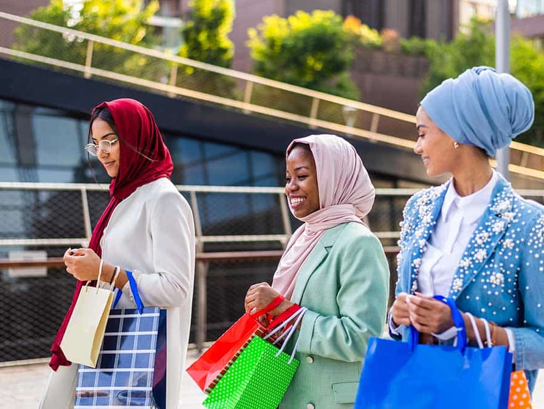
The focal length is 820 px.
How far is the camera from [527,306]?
2020 mm

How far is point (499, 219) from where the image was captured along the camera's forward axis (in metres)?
2.07

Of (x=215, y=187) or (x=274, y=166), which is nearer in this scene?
(x=215, y=187)

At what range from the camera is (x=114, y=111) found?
3185 mm

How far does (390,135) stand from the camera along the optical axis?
1693 cm

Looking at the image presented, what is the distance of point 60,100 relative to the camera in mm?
14279

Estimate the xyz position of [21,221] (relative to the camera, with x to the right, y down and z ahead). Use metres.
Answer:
(-3.98, 0.26, 13.00)

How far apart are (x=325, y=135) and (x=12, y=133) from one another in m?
12.3

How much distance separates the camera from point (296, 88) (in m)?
16.5

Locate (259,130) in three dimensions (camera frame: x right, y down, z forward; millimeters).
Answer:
(-247, -1415, 15752)

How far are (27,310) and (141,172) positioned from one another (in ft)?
31.2

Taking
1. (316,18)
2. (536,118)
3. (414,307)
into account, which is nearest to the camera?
(414,307)

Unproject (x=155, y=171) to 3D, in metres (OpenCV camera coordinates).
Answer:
(-0.46, -0.13, 3.25)

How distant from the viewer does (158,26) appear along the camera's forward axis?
63.3 meters

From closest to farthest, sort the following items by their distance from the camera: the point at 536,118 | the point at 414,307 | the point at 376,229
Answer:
the point at 414,307, the point at 376,229, the point at 536,118

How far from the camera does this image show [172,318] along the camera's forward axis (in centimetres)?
313

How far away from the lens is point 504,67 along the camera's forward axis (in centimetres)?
1013

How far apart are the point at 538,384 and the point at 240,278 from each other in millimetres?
7378

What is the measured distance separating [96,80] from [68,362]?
1195 cm

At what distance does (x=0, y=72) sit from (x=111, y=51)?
6.61 feet

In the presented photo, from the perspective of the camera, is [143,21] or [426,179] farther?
[143,21]

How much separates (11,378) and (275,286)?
5287 mm
